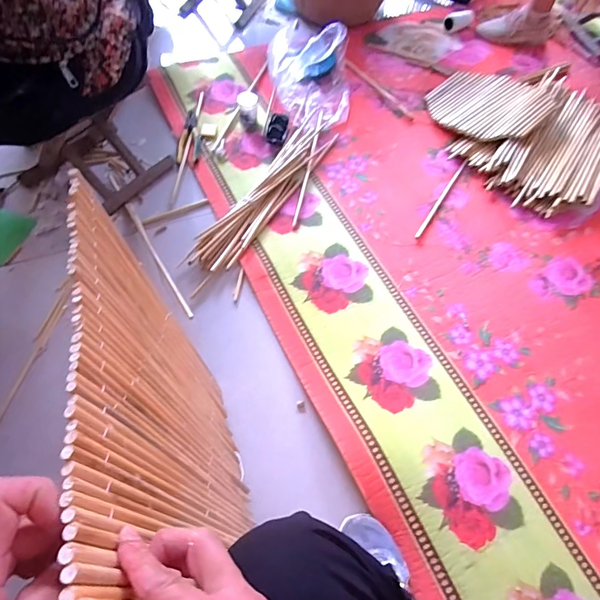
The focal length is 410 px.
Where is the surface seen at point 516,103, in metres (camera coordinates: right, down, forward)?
(0.609, -0.553, 1.153)

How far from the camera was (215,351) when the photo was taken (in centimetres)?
81.9

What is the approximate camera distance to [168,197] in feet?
3.286

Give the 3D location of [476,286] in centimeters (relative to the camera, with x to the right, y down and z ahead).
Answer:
(38.7, -2.9, 89.7)

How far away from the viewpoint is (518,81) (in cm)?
123.8

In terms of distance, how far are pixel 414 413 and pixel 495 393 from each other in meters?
0.175

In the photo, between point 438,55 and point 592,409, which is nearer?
point 592,409

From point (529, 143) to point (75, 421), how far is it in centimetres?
121.8

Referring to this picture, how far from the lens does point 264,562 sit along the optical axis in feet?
1.023

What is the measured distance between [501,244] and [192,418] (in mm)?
816

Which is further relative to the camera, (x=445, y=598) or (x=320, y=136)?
(x=320, y=136)

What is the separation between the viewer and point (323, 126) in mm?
1107

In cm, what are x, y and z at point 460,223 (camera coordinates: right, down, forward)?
(38.9, -18.6, 99.2)

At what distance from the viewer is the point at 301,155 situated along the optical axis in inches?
41.41

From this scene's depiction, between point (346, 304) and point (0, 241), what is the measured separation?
79.1 centimetres

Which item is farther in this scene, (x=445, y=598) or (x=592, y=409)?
(x=592, y=409)

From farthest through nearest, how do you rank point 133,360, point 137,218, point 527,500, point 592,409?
point 137,218
point 592,409
point 527,500
point 133,360

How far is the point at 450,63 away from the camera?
52.72 inches

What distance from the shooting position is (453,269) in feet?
3.007

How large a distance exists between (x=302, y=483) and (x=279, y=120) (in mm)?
893

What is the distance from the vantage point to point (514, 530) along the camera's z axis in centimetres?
65.8

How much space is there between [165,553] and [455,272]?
0.822m

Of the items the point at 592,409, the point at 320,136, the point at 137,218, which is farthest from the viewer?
the point at 320,136
